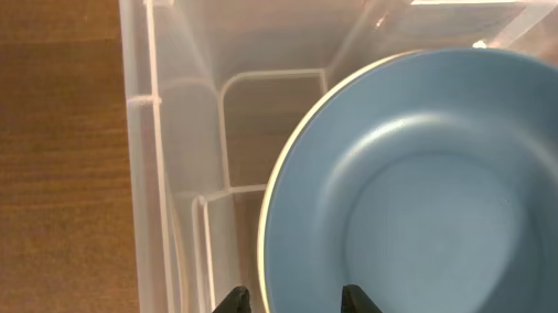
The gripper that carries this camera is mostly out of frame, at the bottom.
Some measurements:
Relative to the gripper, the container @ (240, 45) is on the left.
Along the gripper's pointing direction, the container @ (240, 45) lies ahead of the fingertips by 18 centimetres.
